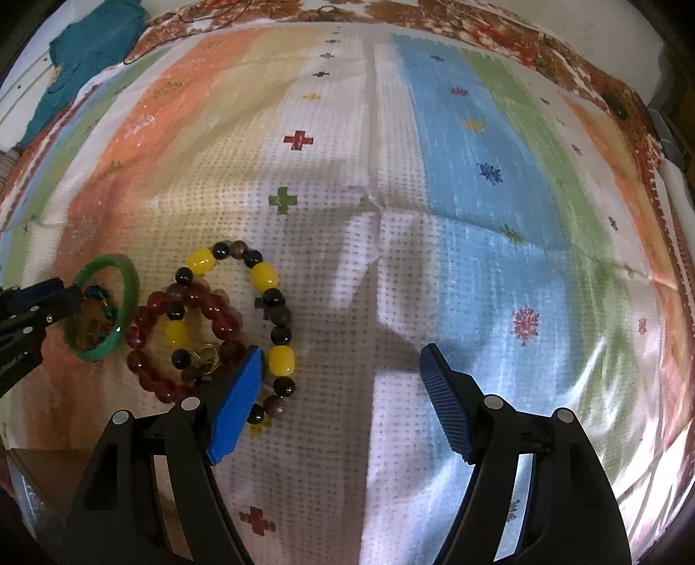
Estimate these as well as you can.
Prompt: From where the camera stands, is point (x=542, y=113) or point (x=388, y=490) closer?
(A) point (x=542, y=113)
(B) point (x=388, y=490)
Response: B

Prompt: Estimate the distance between the camera and point (x=254, y=433).
(A) 6.1 cm
(B) 10.4 cm
(C) 17.8 cm
(D) 3.6 cm
Response: B

Prompt: What's the distance from my viewpoint to point (x=277, y=254)?
(A) 13.2 cm
(B) 21.1 cm
Response: A

Prompt: Is point (x=539, y=259) less than 30 cm away from where the picture was taken?
(A) No
(B) Yes
Response: B

Prompt: So how far away from us is point (x=299, y=334) in this picture?
(A) 12.1 cm
(B) 7.5 cm
(C) 19.4 cm
Response: A

Prompt: 5 cm: is point (x=258, y=413) farther than that from the camera?
(A) Yes
(B) No
Response: A

